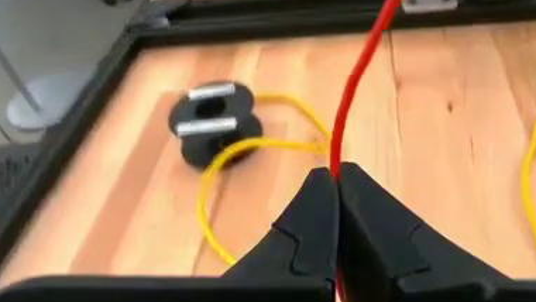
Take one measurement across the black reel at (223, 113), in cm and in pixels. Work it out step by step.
Physical size ≈ 6.4 cm
Edge pixels: (179, 139), (253, 96)
Apparent size = √((253 − 179)² + (139 − 96)²) = 86 px
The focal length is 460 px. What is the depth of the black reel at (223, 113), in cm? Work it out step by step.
Distance from the camera = focal length × physical size / apparent size = 460 × 6.4 / 86 = 34.2 cm
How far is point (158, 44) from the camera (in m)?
0.492
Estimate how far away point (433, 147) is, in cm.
32.5
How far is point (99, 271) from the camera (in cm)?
29.5
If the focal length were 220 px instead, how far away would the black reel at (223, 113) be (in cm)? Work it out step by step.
Distance from the camera = focal length × physical size / apparent size = 220 × 6.4 / 86 = 16.4 cm
